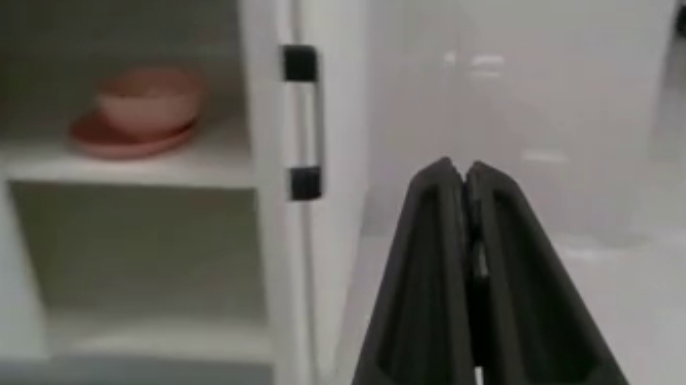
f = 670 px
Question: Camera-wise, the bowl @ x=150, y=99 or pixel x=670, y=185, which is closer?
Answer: The bowl @ x=150, y=99.

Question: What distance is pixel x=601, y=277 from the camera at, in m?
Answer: 1.231 m.

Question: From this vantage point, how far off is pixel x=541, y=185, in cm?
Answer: 139.1 cm.

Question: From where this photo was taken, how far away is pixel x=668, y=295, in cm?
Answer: 117.0 cm.

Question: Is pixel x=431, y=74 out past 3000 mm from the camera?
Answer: Nope.

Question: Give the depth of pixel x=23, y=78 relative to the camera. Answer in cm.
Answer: 114.1 cm.

